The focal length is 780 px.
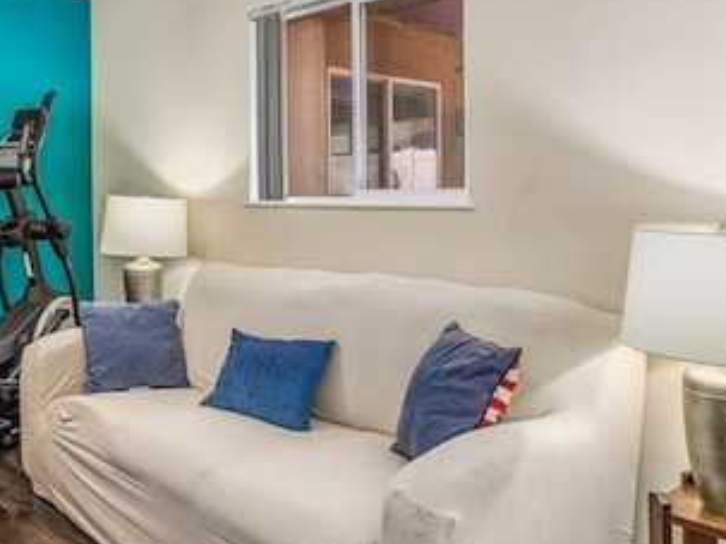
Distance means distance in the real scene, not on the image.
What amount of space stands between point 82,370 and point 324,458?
4.26ft

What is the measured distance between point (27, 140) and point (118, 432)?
1725 millimetres

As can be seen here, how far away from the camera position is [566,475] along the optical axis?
209 cm

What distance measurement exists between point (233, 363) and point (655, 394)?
54.0 inches

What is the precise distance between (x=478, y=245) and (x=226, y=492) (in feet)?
4.10

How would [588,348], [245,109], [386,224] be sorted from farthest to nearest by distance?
[245,109] > [386,224] > [588,348]

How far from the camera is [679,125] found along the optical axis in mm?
2337

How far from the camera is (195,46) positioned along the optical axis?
389 cm

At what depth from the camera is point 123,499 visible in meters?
2.53

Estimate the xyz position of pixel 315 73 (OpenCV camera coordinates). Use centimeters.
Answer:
(-23, -94, 358)

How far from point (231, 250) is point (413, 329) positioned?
1518mm

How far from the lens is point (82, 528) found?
2.78m

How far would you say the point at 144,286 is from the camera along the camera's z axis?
3895 mm

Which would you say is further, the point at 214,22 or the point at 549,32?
the point at 214,22

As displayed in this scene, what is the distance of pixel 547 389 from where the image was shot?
2302mm

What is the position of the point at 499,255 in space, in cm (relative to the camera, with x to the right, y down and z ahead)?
(46, -7, 278)

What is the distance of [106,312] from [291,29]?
5.16 ft

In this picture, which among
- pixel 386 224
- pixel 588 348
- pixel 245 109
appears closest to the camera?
pixel 588 348

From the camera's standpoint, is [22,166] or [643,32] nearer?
[643,32]

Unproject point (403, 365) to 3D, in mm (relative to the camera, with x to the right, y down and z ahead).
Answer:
(120, 295, 2572)

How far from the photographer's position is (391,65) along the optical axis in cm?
328

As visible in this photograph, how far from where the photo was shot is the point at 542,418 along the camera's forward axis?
2.21m

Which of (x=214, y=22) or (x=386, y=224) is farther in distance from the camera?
(x=214, y=22)
